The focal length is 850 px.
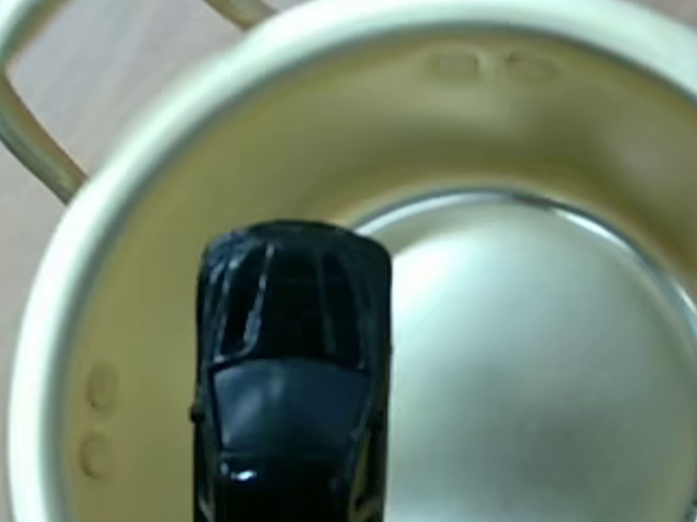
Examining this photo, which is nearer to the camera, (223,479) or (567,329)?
(223,479)

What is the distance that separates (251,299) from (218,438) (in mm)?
19

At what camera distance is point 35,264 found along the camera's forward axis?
0.257m

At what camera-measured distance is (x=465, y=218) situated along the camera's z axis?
21.8cm

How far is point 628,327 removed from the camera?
0.667 ft

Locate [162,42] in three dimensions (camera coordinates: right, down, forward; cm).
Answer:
(-5.5, -6.4, 25.8)

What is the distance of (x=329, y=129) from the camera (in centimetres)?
18.4

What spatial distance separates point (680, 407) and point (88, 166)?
17.9 cm

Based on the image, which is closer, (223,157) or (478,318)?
(223,157)

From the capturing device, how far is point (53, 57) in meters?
0.267

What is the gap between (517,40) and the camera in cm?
15.6

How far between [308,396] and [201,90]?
0.082 metres

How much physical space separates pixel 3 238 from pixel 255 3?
0.104m

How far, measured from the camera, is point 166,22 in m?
0.259

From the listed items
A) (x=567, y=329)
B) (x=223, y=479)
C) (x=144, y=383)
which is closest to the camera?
(x=223, y=479)

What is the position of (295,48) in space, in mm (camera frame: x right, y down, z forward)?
(-10, -40, 167)

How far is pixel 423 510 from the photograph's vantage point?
211mm

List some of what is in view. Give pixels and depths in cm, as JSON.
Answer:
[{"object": "small glossy black toy car", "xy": [295, 436], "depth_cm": 10.8}]
